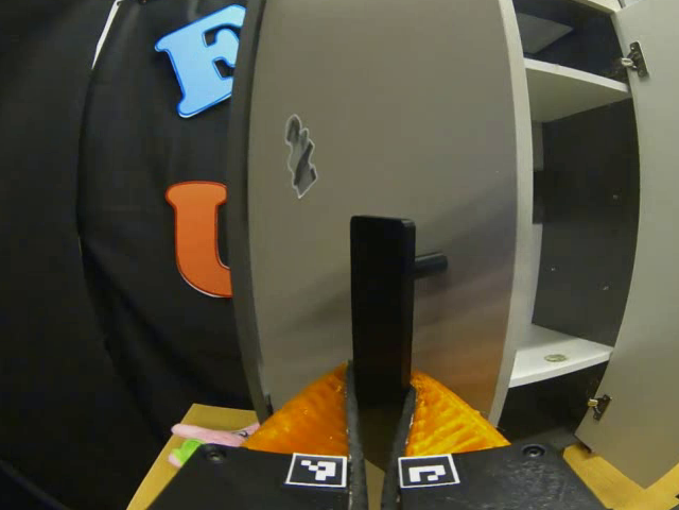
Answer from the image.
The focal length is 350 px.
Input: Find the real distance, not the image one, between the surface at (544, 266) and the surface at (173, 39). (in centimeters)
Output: about 103.6cm
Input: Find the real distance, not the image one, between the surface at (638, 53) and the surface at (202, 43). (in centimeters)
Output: about 86.7cm
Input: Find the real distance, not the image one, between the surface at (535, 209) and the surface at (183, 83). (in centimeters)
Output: about 82.9cm
